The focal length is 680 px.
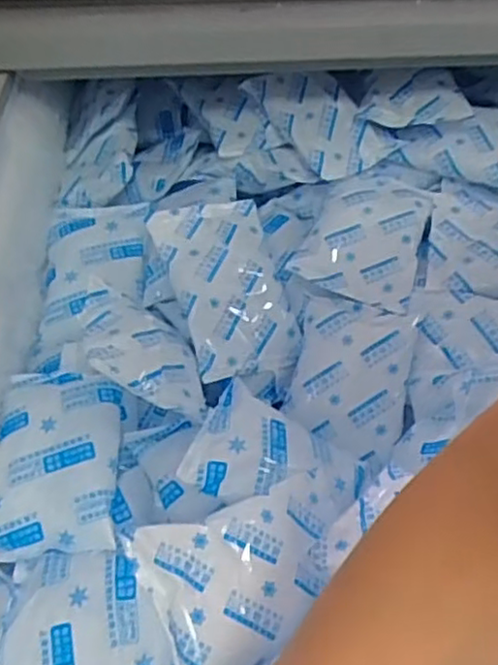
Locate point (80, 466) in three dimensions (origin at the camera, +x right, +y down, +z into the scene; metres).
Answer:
(-0.114, 0.092, 0.456)

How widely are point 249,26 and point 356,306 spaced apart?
0.250m

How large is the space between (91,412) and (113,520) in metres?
0.078

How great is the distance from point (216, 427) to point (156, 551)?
0.110 meters

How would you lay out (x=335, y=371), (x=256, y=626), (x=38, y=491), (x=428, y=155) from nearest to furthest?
1. (x=256, y=626)
2. (x=38, y=491)
3. (x=335, y=371)
4. (x=428, y=155)

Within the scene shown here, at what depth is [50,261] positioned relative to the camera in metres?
0.631

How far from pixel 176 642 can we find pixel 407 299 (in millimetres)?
340

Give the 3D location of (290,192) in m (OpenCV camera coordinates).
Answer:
(0.041, -0.137, 0.673)

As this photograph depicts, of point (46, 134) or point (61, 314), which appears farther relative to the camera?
point (46, 134)

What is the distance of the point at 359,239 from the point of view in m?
0.601

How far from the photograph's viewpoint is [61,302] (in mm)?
600

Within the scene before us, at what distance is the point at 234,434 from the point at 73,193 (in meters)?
0.335

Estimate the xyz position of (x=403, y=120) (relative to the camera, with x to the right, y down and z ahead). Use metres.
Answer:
(0.146, -0.199, 0.648)

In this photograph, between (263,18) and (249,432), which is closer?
(249,432)

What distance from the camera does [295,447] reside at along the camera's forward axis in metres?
0.474

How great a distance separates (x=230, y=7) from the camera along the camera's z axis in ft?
1.944

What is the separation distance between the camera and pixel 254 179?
2.187ft

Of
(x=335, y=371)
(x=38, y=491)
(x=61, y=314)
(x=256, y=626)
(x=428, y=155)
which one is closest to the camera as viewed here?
(x=256, y=626)

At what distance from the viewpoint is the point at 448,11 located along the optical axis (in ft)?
1.955

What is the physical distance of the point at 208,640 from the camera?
0.367m

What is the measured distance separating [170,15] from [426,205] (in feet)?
0.903

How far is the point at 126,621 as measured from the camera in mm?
394

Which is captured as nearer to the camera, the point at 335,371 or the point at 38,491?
the point at 38,491
